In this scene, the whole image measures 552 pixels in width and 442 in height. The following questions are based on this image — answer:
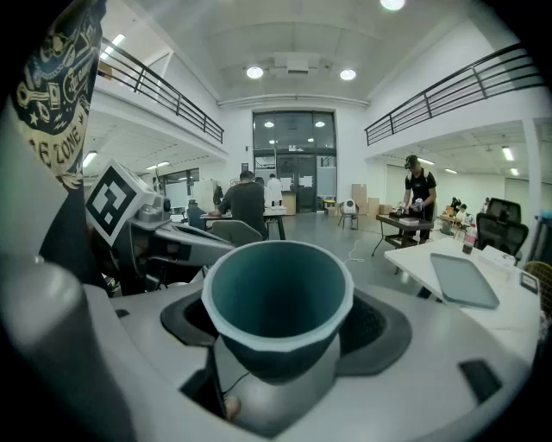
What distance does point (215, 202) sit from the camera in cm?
472.6

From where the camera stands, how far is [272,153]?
5031 millimetres

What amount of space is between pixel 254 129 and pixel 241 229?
5567 millimetres

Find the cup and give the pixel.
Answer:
(278,293)

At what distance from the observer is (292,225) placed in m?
3.725

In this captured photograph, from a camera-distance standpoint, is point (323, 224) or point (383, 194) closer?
point (323, 224)

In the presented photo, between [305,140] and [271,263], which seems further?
[305,140]

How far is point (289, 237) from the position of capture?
281.1cm

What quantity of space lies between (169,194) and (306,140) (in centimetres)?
671.4

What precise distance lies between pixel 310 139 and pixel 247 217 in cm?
519.0

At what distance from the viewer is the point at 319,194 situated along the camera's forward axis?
5423 mm

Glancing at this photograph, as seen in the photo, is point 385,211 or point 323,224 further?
point 385,211

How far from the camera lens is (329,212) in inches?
191.48

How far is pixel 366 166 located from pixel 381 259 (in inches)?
184.42

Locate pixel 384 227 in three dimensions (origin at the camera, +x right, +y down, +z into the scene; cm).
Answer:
(305.5, 23.5, 320.7)

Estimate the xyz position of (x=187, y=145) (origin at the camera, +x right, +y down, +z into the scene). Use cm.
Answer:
(-250.0, -201.4, 283.9)

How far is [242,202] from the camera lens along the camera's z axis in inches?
50.32

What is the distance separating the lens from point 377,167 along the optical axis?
15.329ft
